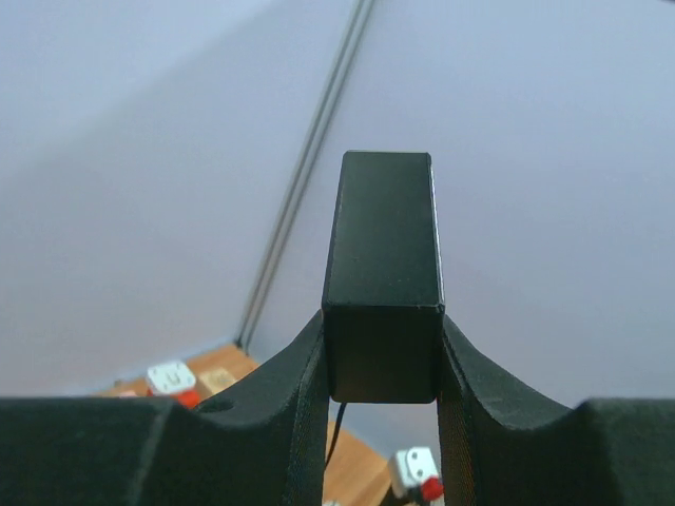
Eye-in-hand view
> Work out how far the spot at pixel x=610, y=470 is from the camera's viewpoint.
1.3 inches
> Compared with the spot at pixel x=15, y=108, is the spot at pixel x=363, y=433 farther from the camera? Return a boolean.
true
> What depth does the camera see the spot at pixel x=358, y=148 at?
36.4 inches
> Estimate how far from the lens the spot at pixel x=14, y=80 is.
20.5 inches
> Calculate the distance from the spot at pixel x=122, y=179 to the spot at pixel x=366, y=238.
25.2 inches
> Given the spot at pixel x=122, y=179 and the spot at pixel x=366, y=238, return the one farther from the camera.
the spot at pixel x=122, y=179
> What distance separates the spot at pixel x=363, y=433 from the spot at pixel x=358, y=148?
24.0 inches
